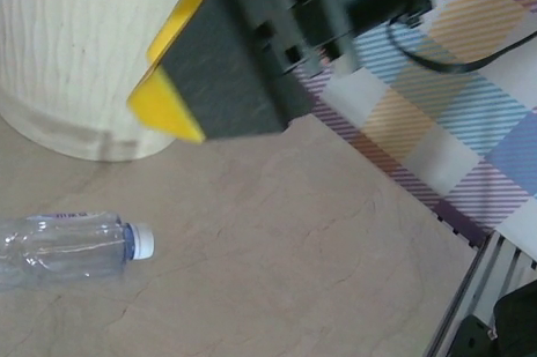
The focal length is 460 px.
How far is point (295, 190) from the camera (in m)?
0.574
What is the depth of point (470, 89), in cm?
63.0
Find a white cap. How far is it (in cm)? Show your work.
Location: (141, 230)
Opposite edges: (143, 224), (143, 259)
Size in pixels = 259 − 224 = 35 px
Physical size ≈ 3.0 cm
Distance = focal length × physical size ÷ size in pixels = 460 × 3.0 ÷ 35 = 39.4 cm
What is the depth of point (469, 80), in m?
0.625
